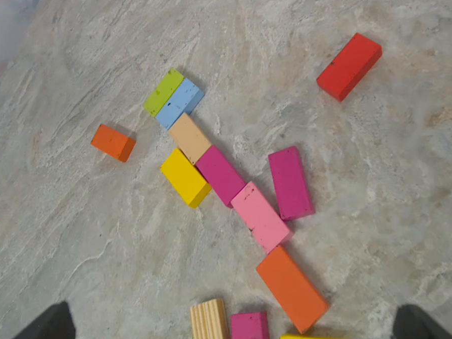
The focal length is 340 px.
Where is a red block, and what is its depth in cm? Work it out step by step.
Location: (350, 67)
Edge pixels: (327, 92), (372, 41)
Size in pixels = sqrt((372 - 327)^2 + (92 - 41)^2) = 68 px
Physical size: about 6.7 cm
Depth = focal length * physical size / size in pixels = 340 * 6.7 / 68 = 33.5 cm
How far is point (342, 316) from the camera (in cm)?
27.4
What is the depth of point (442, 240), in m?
0.269
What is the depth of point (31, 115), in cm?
55.8
